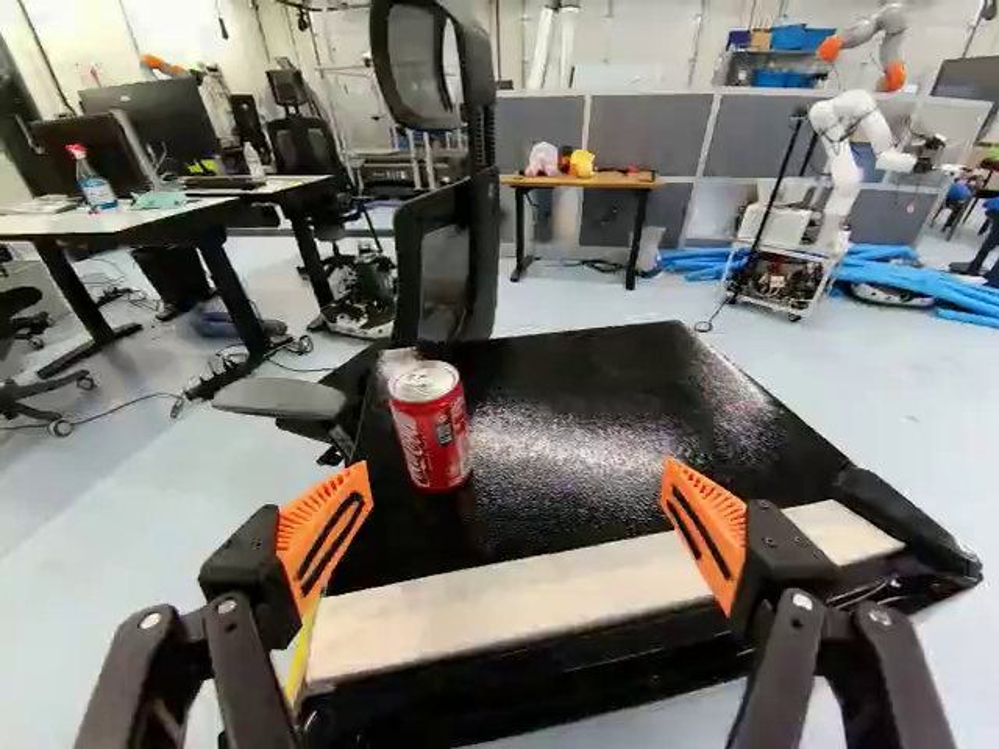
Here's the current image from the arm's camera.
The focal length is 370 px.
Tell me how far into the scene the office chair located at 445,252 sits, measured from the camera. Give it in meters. 0.657 m
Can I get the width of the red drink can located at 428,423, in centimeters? 5.3 cm
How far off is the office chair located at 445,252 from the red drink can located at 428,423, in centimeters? 46.3 cm
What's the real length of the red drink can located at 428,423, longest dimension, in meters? 0.115 m
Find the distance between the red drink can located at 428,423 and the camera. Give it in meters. 0.283 m
